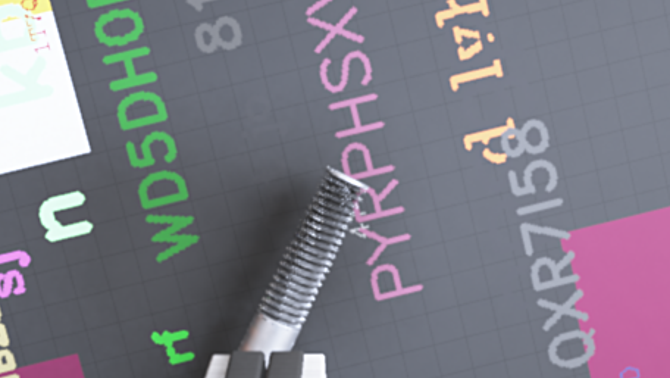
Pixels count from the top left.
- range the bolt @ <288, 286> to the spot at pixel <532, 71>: 8 centimetres
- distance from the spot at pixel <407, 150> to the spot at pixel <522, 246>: 4 centimetres
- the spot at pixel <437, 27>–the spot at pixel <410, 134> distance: 3 centimetres
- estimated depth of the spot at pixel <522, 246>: 18 centimetres
